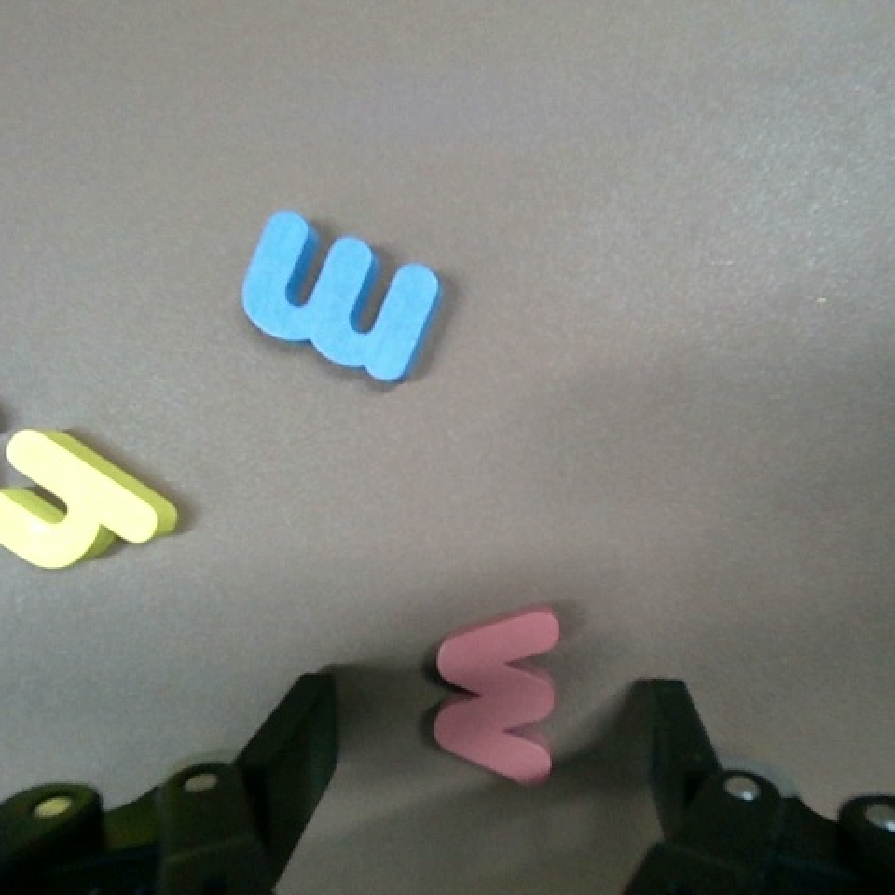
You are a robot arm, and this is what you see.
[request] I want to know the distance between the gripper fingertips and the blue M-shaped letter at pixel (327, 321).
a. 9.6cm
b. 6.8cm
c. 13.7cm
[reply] a.
